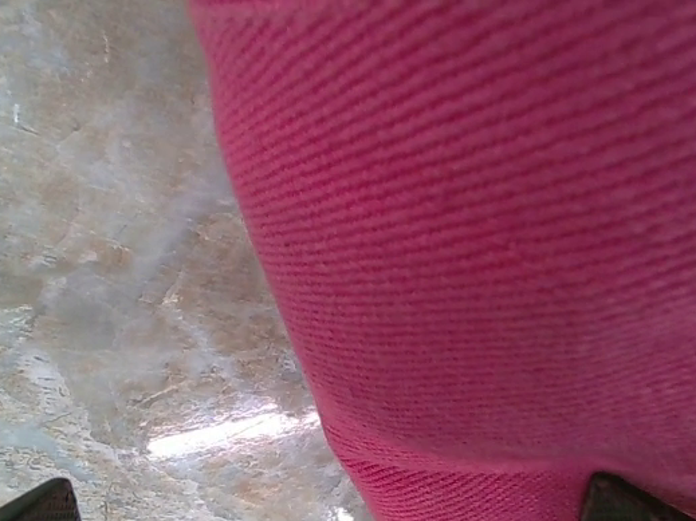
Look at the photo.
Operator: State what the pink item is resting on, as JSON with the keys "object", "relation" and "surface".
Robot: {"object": "pink ribbed fabric", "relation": "on", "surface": "glossy marbled surface"}
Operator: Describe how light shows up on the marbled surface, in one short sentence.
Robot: A bright white reflection glares off the glossy surface near the lower left.
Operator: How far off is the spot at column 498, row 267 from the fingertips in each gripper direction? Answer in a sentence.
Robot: The spot at column 498, row 267 is 1.9 centimeters right, 5.1 centimeters up and 1.3 centimeters back.
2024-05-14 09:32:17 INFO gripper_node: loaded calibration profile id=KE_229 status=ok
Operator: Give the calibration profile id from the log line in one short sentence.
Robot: The calibration profile id is KE_229.
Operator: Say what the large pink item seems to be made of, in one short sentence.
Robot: It seems to be made of ribbed fabric.
